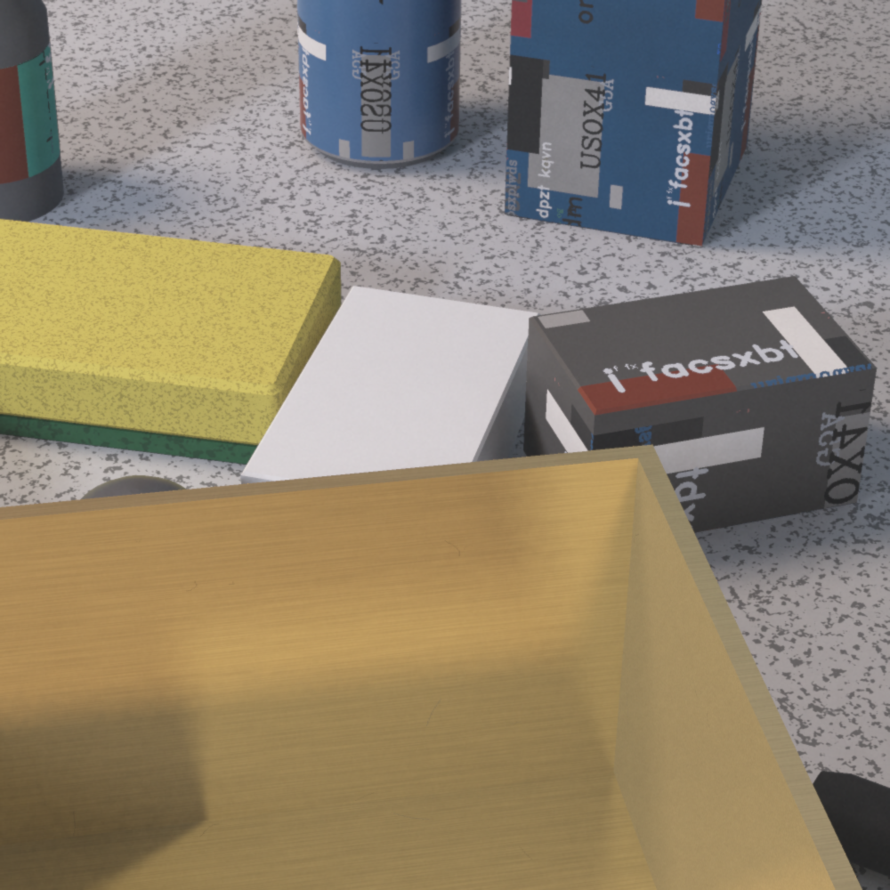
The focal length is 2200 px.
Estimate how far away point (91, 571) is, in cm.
42.4
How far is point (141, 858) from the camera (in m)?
0.457
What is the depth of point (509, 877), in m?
0.454
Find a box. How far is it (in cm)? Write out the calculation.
Pixel: (709, 396)
Edges: (524, 438), (874, 384)
Size in the image = √((874 − 524)² + (438 − 384)²) = 354 px
True size ≈ 9.2 cm
Depth = focal length × true size ÷ size in the image = 2200 × 9.2 ÷ 354 = 57.2 cm
